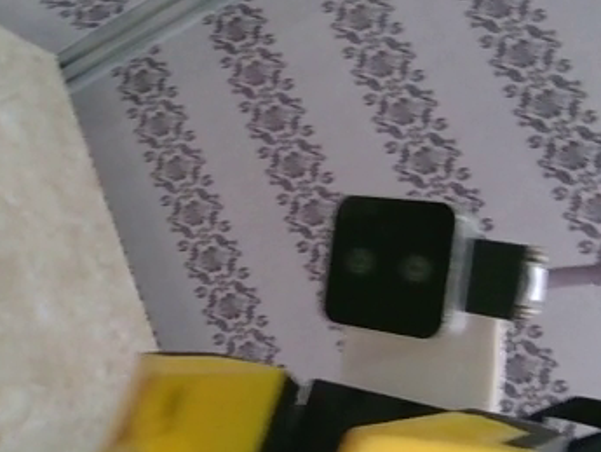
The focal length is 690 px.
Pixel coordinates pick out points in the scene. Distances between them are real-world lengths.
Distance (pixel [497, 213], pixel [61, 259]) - 0.440 metres
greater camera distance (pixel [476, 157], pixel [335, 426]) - Pixel [476, 157]
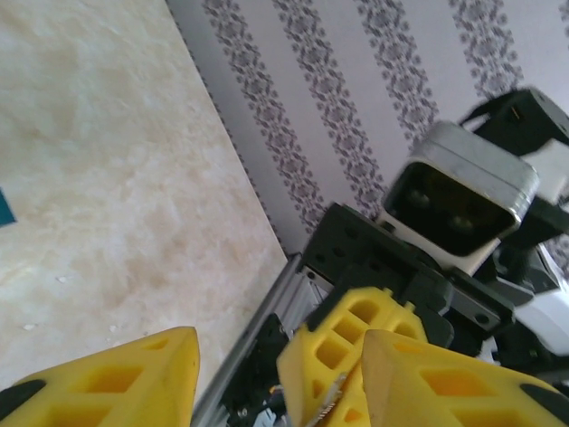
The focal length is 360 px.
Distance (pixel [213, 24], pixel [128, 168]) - 0.415 metres
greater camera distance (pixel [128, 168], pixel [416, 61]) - Pixel [416, 61]
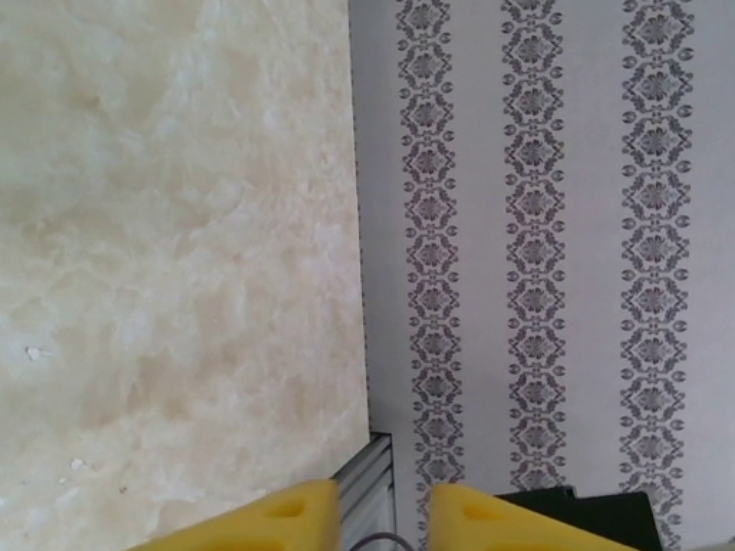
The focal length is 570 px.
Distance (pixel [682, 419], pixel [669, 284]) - 0.160 metres
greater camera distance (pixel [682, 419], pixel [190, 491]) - Pixel [682, 419]
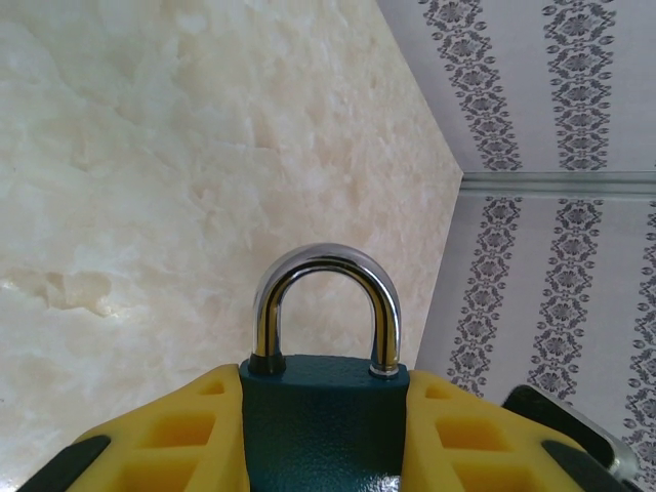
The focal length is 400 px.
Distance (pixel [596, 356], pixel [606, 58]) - 0.438 metres
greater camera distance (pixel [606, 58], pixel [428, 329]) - Pixel [428, 329]
